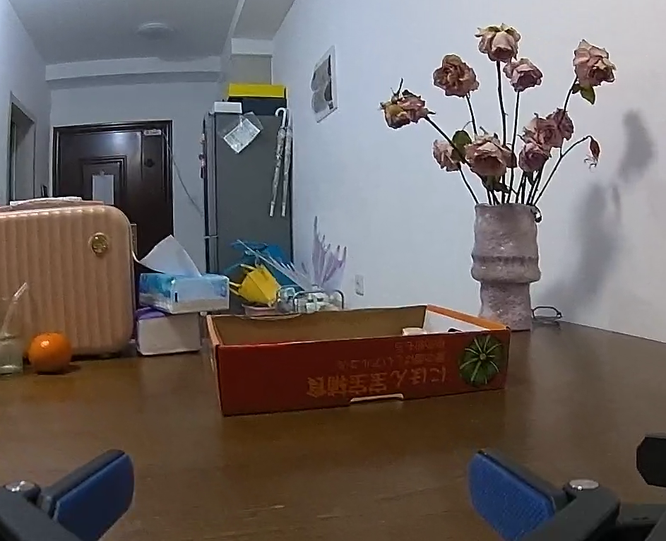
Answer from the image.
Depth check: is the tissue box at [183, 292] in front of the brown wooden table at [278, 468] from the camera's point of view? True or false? False
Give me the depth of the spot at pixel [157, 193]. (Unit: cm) The depth is 487.8 centimeters.
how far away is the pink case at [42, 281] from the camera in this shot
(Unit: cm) Depth: 70.9 centimeters.
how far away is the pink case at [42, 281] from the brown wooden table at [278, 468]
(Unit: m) ~0.535 meters
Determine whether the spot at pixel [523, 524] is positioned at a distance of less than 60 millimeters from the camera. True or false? False
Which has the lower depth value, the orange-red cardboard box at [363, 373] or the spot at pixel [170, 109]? The orange-red cardboard box at [363, 373] is closer to the camera.
